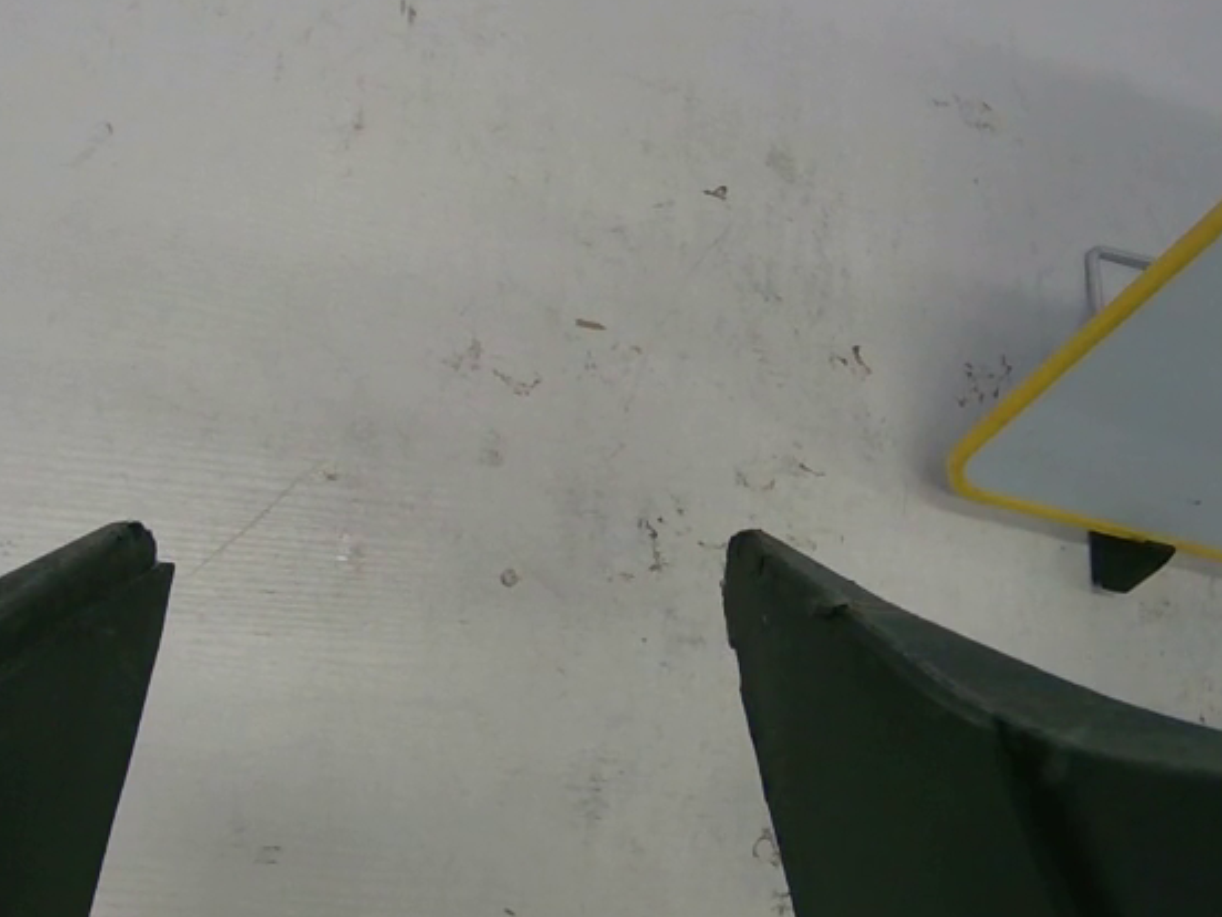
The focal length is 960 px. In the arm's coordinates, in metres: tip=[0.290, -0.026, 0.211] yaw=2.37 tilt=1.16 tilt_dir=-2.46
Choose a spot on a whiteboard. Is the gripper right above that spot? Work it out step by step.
Whiteboard: at (1203, 435)
Going straight down, the gripper lands at: (310, 628)
Gap right in the image: about 0.326 m
Gap up in the image: about 0.074 m
Image right, in the arm's axes = (cos(yaw), sin(yaw)) = (cos(2.37), sin(2.37)) = (-0.717, 0.697)
Image up, in the arm's axes = (-sin(yaw), cos(yaw)) = (-0.697, -0.717)
Move = gap right * image right + gap up * image up = 0.326 * (-0.717, 0.697) + 0.074 * (-0.697, -0.717) = (-0.285, 0.174) m
Target = tip + move = (0.290, -0.026) + (-0.285, 0.174) = (0.005, 0.148) m
Distance to move = sqrt((-0.285)^2 + 0.174^2) = 0.334 m
Lined up (within 0.02 m)? 0.334 >= 0.02, so no
